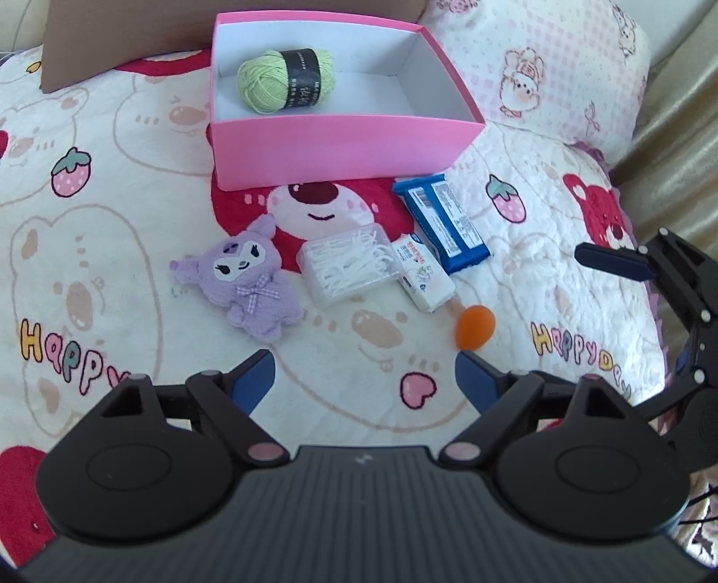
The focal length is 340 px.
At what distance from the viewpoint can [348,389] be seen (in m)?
0.284

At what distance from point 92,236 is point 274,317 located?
0.716 ft

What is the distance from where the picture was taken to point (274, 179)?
0.334 metres

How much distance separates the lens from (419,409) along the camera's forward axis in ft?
0.968

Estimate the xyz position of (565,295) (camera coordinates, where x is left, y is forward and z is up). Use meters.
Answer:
(-0.283, 0.405, -0.026)

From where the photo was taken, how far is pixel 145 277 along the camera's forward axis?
267mm

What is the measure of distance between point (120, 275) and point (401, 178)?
33.5 cm

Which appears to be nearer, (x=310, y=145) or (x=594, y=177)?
(x=310, y=145)

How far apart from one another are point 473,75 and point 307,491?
55.4 centimetres

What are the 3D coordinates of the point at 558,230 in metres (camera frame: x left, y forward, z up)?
(-0.306, 0.456, 0.073)

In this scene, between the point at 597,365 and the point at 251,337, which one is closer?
the point at 251,337

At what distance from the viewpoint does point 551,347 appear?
370mm

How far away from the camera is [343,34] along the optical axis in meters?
0.362

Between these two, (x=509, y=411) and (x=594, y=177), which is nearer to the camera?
(x=509, y=411)

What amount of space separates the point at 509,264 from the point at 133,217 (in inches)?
17.37

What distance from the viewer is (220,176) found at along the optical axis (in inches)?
11.71

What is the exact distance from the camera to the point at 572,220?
1.560 ft

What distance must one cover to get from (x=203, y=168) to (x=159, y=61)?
0.239 m

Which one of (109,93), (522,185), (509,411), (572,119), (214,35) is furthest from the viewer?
(572,119)

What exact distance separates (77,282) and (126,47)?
1.142 feet

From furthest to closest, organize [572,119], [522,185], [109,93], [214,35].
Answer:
[572,119] → [522,185] → [109,93] → [214,35]

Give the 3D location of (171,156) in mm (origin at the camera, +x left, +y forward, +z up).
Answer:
(217, 320, 138)

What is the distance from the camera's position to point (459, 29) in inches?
15.78
